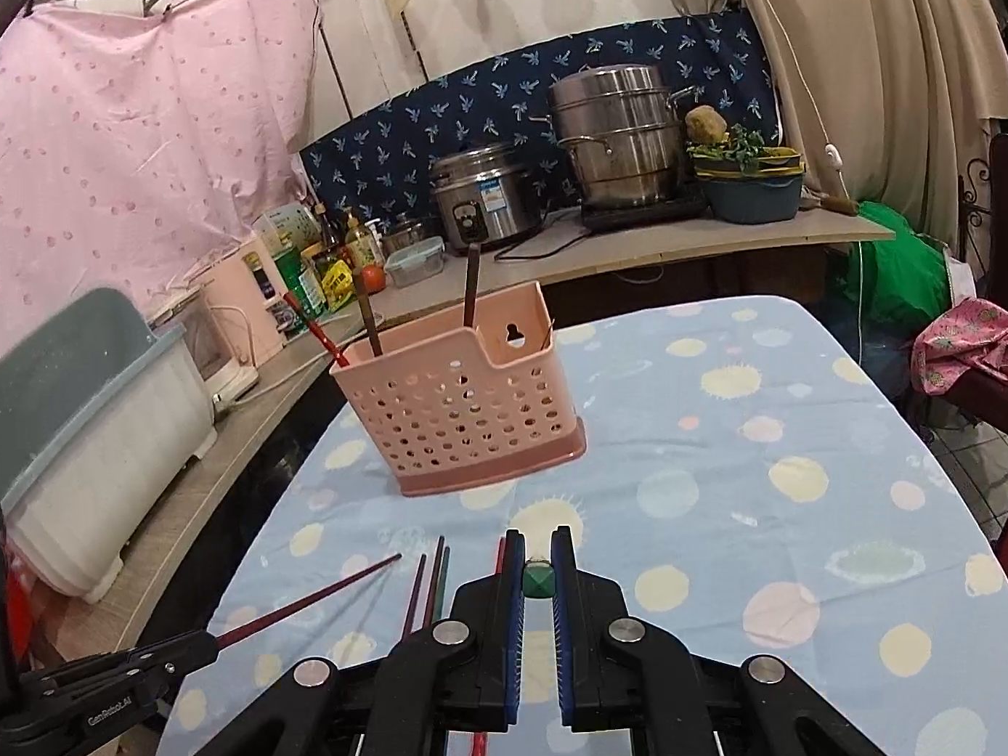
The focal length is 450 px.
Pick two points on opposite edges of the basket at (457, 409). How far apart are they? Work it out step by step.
True size ≈ 15.8 cm
Opposite edges: (430, 315), (486, 483)
Size in pixels = √((486 - 430)² + (483 - 315)²) = 177 px
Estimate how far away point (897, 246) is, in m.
0.693
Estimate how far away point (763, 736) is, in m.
0.048
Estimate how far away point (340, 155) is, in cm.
111.7
